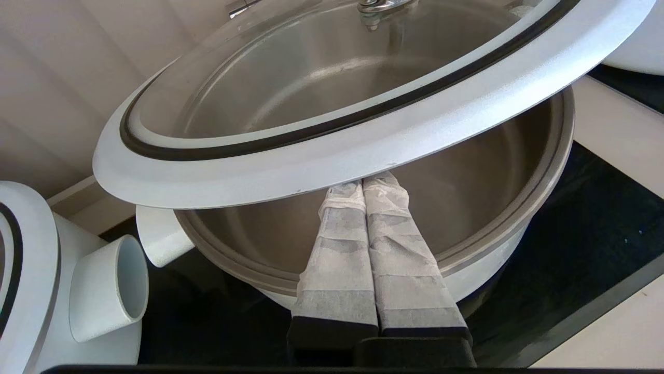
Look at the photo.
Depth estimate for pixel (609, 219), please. about 0.301 m
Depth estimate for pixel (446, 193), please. about 0.324 m
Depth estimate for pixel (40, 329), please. about 0.220 m
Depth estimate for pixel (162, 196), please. about 0.153 m
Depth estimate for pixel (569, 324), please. about 0.264 m
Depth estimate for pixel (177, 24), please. about 0.399 m
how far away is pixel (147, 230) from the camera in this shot about 0.275 m
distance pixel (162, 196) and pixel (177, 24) about 0.335 m
